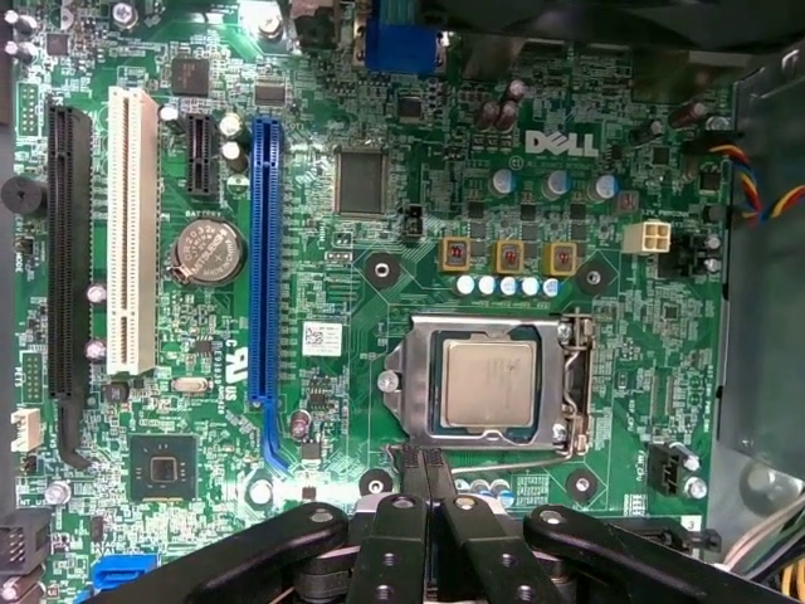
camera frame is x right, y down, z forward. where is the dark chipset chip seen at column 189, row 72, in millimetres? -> [-69, -78, 161]
